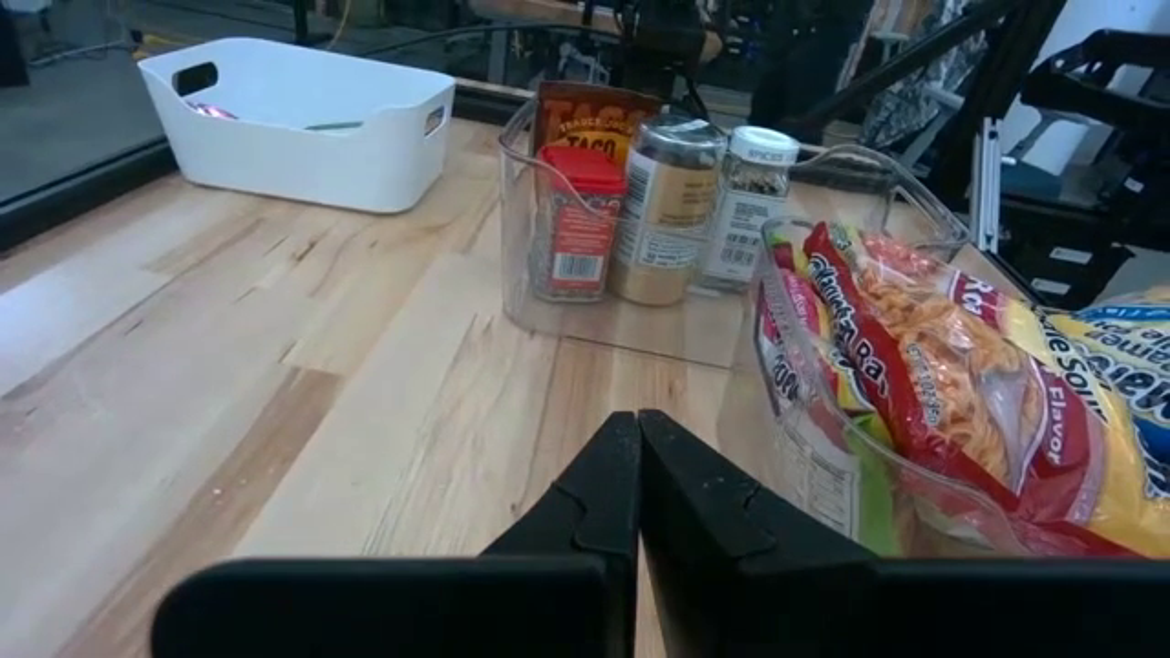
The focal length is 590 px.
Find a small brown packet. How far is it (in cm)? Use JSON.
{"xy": [591, 116], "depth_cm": 38.3}
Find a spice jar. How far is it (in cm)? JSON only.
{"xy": [680, 145], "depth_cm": 34.5}
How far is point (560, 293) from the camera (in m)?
0.382
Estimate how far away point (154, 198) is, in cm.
41.7
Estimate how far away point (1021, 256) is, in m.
0.704
